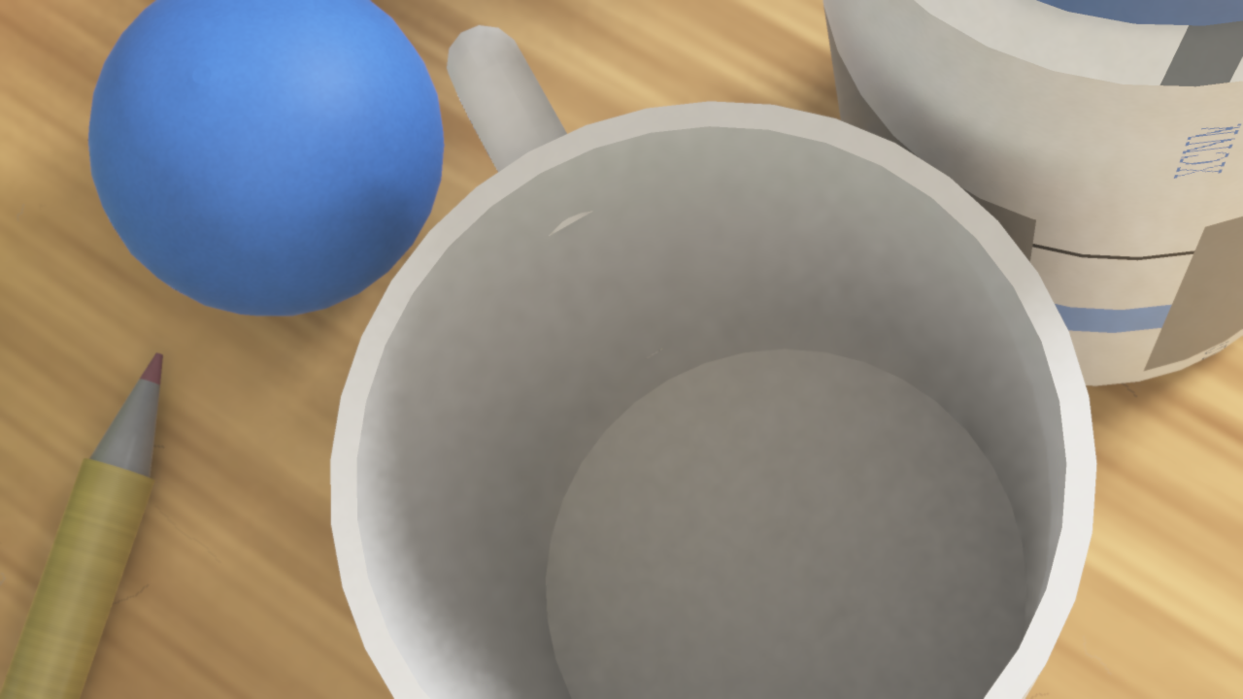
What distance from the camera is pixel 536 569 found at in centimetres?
29.2

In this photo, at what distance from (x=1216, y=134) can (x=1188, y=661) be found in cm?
12.3

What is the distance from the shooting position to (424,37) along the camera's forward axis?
0.332 meters

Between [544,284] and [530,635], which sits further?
[530,635]

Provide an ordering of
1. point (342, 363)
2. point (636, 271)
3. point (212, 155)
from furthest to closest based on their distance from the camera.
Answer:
point (342, 363), point (212, 155), point (636, 271)

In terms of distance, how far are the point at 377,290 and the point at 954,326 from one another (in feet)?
0.386

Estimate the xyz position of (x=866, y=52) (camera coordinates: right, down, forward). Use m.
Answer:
(0.028, -0.034, 0.209)

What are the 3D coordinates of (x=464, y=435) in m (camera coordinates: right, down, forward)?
(-0.021, 0.011, 0.243)

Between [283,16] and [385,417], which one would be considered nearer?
[385,417]

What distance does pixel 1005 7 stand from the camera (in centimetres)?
17.5

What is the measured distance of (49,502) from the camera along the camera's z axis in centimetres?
32.2

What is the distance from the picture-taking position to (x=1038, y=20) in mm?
174

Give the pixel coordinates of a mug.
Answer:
(708,420)

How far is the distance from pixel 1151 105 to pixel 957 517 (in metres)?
0.123

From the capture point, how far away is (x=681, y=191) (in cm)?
22.7

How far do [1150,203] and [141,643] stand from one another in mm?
189

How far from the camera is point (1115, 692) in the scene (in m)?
0.284

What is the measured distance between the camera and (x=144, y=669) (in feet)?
1.021
